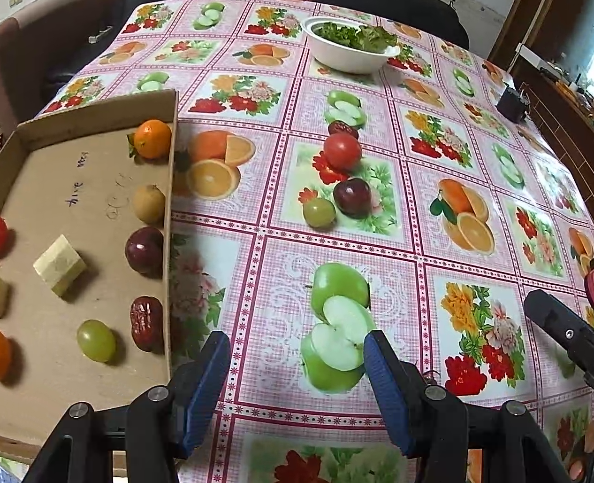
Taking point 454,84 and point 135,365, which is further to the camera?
point 454,84

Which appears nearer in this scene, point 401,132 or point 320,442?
point 320,442

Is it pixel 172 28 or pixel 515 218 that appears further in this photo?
pixel 172 28

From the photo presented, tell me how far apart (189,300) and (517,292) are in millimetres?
278

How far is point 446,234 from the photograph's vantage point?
0.23 metres

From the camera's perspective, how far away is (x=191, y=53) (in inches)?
13.82

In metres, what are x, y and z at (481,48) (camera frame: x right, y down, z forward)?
(1.075, -1.164, 1.163)

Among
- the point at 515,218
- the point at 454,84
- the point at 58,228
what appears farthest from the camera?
the point at 454,84

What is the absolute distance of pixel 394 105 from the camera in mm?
335

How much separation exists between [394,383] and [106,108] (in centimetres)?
31.8

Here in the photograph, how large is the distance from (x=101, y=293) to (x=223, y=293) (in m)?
0.08

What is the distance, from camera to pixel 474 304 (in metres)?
0.20

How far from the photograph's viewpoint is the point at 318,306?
0.18 metres

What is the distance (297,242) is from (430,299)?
0.11 m

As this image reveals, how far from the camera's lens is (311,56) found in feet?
1.26

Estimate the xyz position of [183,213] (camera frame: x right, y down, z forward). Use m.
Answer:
(-0.085, -0.022, 0.205)

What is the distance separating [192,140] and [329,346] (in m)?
0.22

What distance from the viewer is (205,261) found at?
187 millimetres

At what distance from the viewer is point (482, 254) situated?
0.747ft

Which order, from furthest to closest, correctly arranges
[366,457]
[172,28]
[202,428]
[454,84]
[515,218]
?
[454,84], [172,28], [515,218], [366,457], [202,428]

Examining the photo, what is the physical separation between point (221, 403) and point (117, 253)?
0.395 feet

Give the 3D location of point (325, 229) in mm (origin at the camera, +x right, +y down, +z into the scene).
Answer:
(21, -9, 215)

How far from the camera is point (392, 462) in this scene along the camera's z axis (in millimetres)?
128
